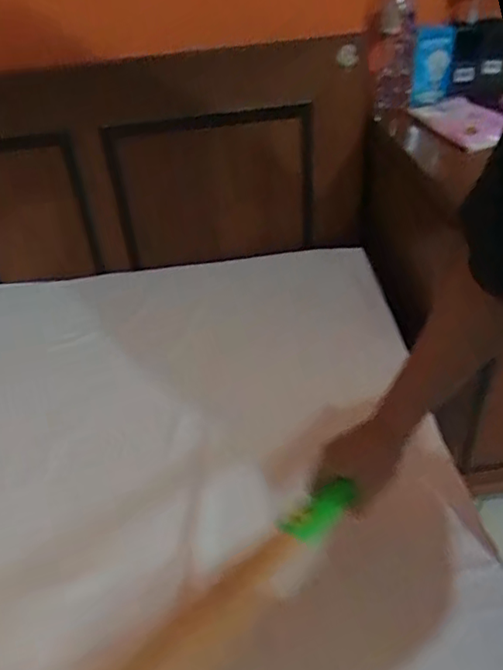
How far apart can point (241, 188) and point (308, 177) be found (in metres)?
0.160

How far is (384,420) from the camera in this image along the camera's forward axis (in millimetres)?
586

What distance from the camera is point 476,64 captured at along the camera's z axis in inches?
40.21

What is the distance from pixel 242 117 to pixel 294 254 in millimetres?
299

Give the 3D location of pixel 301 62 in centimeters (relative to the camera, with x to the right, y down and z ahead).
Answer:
(9.2, -50.5, 104.7)

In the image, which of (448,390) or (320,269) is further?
(320,269)

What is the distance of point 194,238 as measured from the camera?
3.604 ft

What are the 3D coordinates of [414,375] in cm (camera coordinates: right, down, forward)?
(16.7, 4.2, 58.4)

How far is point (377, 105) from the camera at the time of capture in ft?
3.536

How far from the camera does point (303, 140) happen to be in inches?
42.60

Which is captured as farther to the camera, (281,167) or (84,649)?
(281,167)

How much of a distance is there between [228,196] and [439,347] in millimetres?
598

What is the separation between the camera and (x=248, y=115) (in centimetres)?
99.3

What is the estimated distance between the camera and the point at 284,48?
40.92 inches

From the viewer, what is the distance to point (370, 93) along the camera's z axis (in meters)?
1.068

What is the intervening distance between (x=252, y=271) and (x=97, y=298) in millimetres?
318

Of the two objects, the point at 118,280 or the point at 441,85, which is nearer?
the point at 441,85

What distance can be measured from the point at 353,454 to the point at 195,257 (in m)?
0.672

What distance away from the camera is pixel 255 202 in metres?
1.108

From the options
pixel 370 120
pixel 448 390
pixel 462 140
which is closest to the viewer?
pixel 448 390

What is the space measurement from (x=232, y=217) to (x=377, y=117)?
1.113 ft

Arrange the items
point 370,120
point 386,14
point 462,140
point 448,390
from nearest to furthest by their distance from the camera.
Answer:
1. point 448,390
2. point 462,140
3. point 386,14
4. point 370,120

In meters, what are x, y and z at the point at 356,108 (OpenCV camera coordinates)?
(0.200, -0.432, 1.079)
